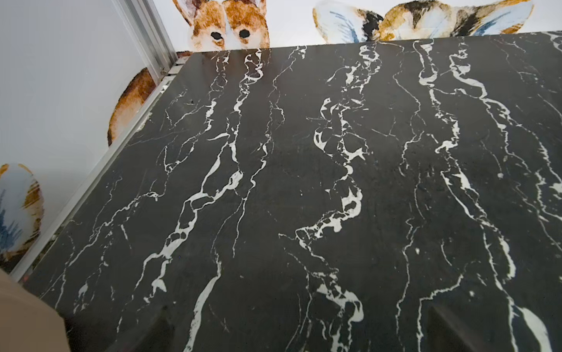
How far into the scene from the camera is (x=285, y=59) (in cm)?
35.6

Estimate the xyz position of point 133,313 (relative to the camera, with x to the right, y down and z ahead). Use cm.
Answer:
(-9.5, 8.3, 17.8)

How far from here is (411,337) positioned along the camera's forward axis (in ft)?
0.461

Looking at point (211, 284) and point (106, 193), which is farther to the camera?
point (106, 193)

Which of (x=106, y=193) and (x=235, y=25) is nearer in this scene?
(x=106, y=193)

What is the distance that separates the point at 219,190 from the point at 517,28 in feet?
1.449

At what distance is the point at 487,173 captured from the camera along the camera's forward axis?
19.4 cm

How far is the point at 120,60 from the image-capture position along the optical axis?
0.385 meters

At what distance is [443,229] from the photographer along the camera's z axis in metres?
0.173

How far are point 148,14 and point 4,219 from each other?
304 millimetres

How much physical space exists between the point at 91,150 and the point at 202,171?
0.645 ft

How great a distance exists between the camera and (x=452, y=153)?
211 mm

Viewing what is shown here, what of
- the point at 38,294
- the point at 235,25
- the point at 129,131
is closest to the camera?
the point at 38,294

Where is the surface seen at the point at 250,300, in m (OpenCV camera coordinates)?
(-0.019, 0.074, 0.169)

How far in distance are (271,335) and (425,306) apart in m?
0.092

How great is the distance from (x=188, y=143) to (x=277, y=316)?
0.185m

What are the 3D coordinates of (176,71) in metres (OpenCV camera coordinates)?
(-0.164, -0.154, 0.424)

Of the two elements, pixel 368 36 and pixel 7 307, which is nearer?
pixel 7 307

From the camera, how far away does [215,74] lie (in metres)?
0.358

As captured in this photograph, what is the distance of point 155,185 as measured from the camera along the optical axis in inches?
9.73

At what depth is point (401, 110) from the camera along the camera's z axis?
25.4cm

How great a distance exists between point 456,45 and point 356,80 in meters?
0.144

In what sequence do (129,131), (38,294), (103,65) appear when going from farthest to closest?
(103,65)
(129,131)
(38,294)
